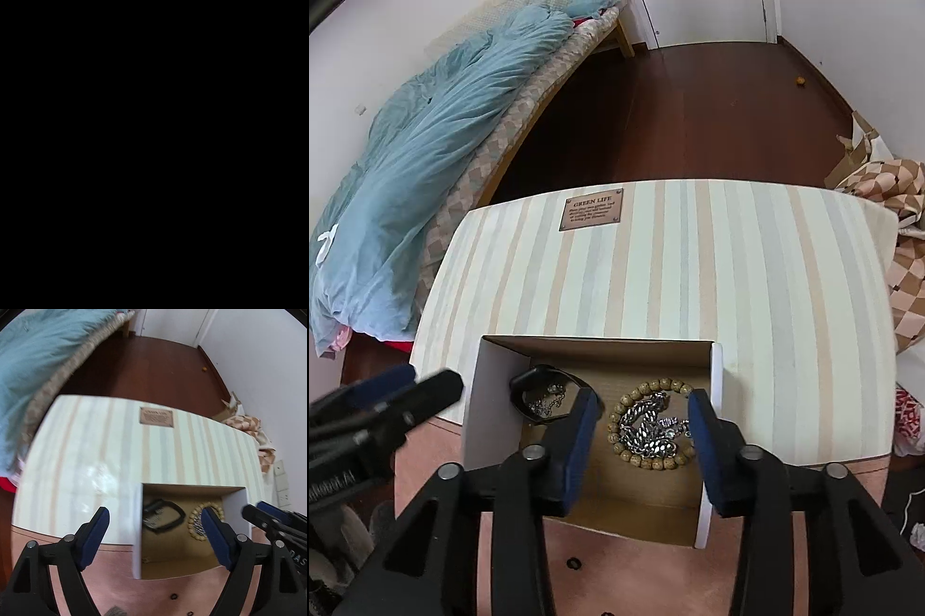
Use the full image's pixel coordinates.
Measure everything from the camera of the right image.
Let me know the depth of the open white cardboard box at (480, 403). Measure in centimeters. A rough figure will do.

20

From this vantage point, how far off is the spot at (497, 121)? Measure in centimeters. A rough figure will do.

53

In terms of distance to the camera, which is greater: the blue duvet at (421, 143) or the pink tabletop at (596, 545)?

blue duvet

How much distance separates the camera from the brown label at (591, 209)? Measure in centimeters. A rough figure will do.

32

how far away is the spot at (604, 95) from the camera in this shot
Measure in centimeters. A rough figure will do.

129

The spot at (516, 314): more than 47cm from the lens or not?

Nope

